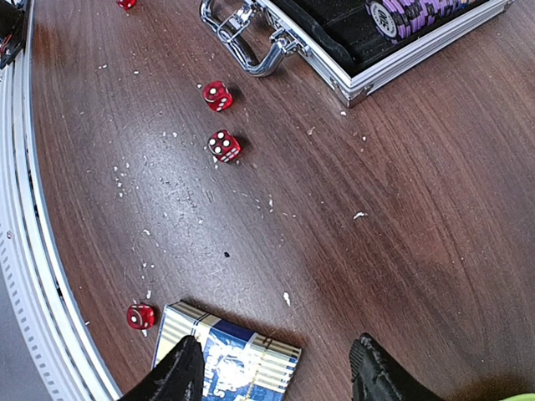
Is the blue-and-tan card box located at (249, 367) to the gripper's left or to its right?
Horizontally, the blue-and-tan card box located at (249, 367) is offset from the gripper to the left.

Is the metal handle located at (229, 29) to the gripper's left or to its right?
Horizontally, the metal handle located at (229, 29) is offset from the gripper to the left.

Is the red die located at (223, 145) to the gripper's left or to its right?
Horizontally, the red die located at (223, 145) is offset from the gripper to the left.

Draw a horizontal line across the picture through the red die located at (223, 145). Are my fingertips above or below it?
In the picture, the fingertips are below the red die located at (223, 145).

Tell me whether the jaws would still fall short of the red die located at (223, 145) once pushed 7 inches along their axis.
no

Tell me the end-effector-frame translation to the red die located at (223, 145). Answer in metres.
Using the gripper's own axes, the move from the fingertips to the red die located at (223, 145) is 0.032 metres left, 0.048 metres up and 0.110 metres forward.

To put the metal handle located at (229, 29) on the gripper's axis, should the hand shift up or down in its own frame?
In the tool frame, the vertical direction toward the metal handle located at (229, 29) is up.

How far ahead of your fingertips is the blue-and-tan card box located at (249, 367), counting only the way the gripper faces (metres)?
Only counting the approach direction, the blue-and-tan card box located at (249, 367) is forward of the fingertip plane by 0.035 metres.

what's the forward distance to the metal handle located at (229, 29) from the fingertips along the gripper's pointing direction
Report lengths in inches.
Moving straight along its axis, the tool tip reaches the level of the metal handle located at (229, 29) after 6.3 inches.

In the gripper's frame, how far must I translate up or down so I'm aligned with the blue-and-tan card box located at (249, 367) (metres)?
The up/down offset of the blue-and-tan card box located at (249, 367) from the tool axis, in the end effector's frame, is 0.067 metres down.

